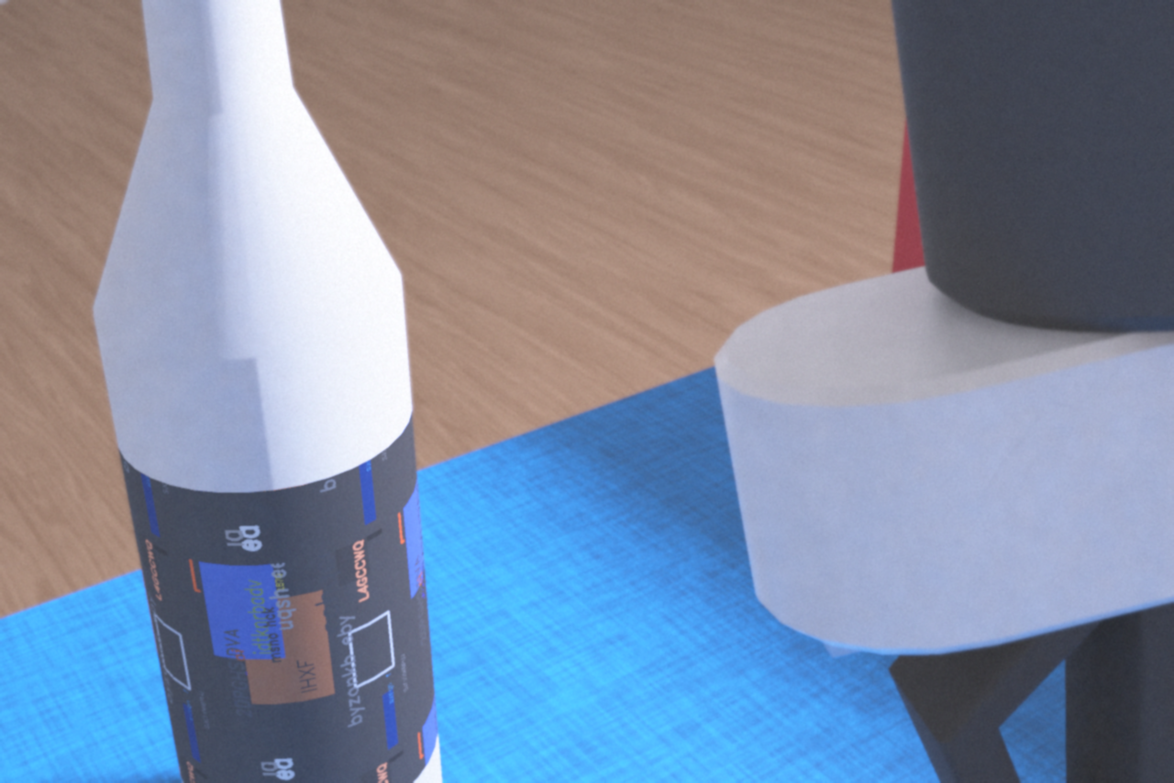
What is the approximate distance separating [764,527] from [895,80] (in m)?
3.41

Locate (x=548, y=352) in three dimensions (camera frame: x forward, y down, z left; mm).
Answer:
(2227, -58, 57)

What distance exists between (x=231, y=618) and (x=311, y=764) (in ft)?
0.17

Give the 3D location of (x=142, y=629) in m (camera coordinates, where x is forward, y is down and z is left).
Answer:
(0.557, 0.089, 0.167)

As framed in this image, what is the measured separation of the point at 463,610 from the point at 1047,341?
1.334 ft

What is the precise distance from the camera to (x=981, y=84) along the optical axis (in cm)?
17.7

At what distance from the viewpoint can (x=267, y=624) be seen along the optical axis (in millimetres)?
375

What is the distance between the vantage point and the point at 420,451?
1973 millimetres

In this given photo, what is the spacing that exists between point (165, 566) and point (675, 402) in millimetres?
366

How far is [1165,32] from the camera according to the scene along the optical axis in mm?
162

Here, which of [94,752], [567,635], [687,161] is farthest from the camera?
[687,161]

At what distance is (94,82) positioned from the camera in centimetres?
353.5

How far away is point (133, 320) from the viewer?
1.134 feet

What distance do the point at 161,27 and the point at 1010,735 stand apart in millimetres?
350

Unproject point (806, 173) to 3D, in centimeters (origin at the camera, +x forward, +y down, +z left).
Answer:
(290.1, -42.6, -42.9)

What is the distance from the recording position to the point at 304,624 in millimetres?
378

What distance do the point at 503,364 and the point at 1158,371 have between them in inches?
79.78

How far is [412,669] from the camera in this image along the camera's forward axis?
0.41 meters

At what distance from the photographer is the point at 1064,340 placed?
0.18 metres

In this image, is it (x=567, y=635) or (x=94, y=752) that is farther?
(x=567, y=635)

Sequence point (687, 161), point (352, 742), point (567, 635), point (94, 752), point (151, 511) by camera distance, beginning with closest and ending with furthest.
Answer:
1. point (151, 511)
2. point (352, 742)
3. point (94, 752)
4. point (567, 635)
5. point (687, 161)

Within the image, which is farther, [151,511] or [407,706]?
[407,706]
